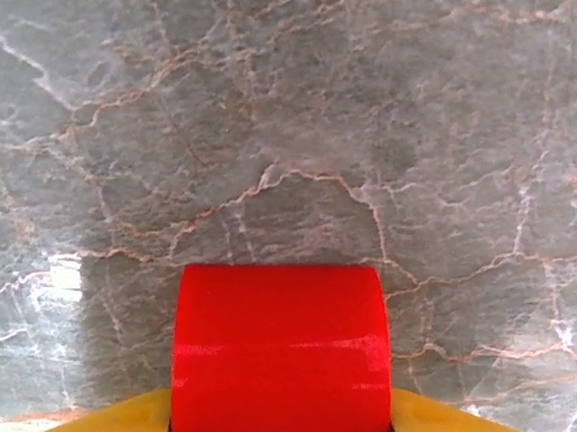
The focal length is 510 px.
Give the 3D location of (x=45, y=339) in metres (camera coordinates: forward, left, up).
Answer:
(0.086, 0.042, -0.021)

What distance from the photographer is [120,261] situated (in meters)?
0.082

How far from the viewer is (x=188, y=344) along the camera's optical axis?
2.81 inches

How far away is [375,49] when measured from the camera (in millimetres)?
74

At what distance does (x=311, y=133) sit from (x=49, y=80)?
39mm

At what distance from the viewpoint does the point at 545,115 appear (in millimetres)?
80

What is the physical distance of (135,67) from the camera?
0.237 feet

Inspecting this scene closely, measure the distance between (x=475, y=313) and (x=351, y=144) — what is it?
0.039 meters

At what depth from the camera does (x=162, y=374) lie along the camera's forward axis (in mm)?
90

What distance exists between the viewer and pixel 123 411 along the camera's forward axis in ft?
0.255

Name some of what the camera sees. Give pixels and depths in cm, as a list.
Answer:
- red lego (278, 357): 7.2 cm

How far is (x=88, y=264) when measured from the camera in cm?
8.2

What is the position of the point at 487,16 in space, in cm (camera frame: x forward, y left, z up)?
(7.4, -2.8, 2.9)

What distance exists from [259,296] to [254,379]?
0.042 feet

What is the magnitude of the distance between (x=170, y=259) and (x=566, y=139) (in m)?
0.066
